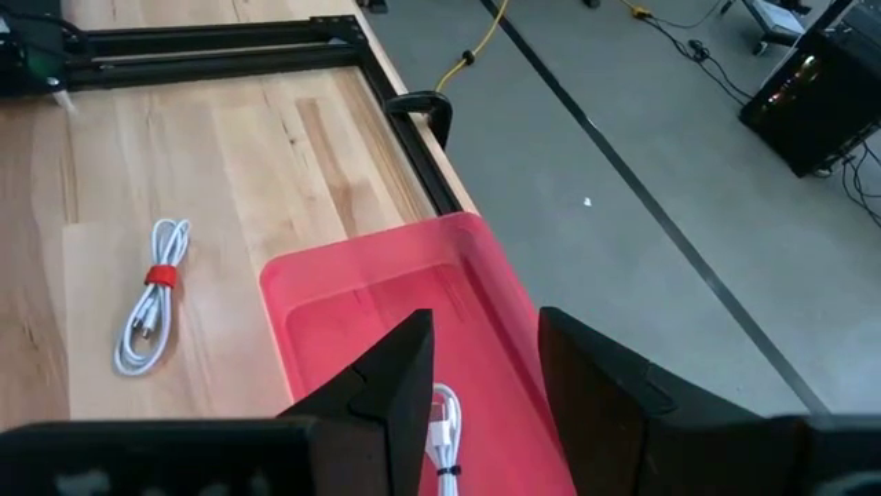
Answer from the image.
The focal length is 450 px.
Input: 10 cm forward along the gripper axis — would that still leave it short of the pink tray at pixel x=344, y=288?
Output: yes
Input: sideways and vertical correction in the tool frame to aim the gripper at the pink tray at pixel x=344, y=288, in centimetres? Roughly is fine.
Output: 10 cm to the left, then 12 cm down
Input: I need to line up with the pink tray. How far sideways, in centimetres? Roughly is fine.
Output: 10 cm to the left
